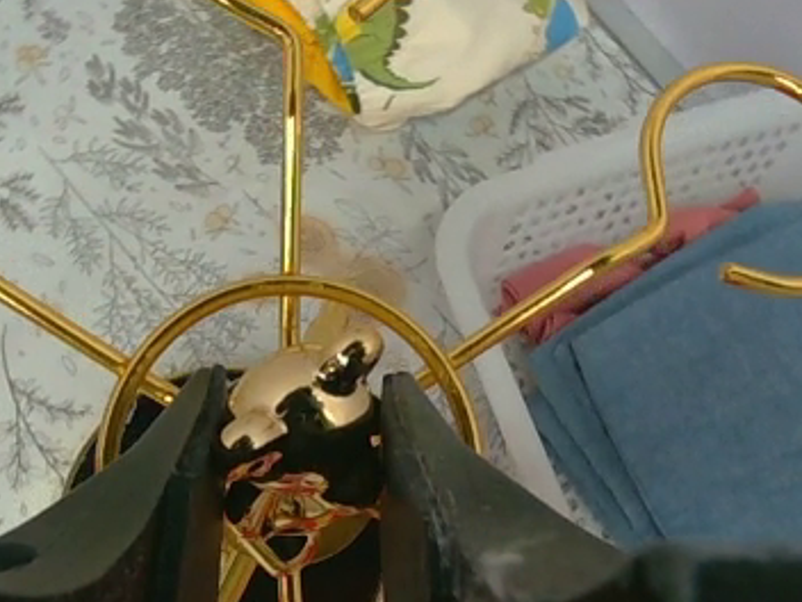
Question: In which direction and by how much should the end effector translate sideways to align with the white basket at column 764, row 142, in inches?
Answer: right: 8.9 in

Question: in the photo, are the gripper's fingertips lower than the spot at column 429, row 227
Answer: yes

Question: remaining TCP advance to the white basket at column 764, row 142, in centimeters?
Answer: 25.3 cm

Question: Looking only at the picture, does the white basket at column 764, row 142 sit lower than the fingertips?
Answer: no

